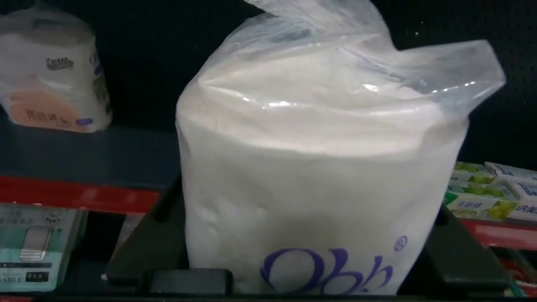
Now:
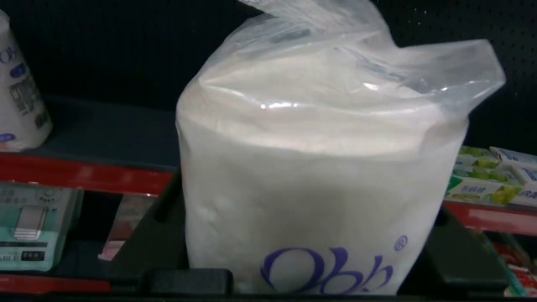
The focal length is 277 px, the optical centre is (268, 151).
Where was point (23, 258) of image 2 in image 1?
[27, 279]
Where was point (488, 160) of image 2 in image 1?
[484, 176]
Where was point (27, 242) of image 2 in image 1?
[32, 262]
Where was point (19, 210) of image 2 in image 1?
[25, 231]
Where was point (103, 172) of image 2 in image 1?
[108, 193]
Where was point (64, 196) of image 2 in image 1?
[69, 217]
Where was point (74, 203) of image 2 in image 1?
[78, 223]
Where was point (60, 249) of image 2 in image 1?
[64, 269]
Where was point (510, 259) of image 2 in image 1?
[518, 275]
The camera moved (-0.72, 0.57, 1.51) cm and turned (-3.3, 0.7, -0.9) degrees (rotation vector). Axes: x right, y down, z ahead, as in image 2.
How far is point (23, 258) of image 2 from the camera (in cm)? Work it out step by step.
In image 1: (27, 279)
Lens distortion: small
Corrected for the turn = (27, 279) rotated by (3.3, -0.7, 0.9) degrees = (25, 258)
Disparity in x = 25 - 23 = 2 px, too small to triangulate
Depth by eye ≈ 60.5 cm
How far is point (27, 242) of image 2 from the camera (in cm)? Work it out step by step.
In image 1: (32, 262)
Lens distortion: small
Corrected for the turn = (32, 262) rotated by (3.3, -0.7, 0.9) degrees = (30, 241)
Disparity in x = 30 - 27 = 3 px, too small to triangulate
Depth by eye ≈ 61.7 cm
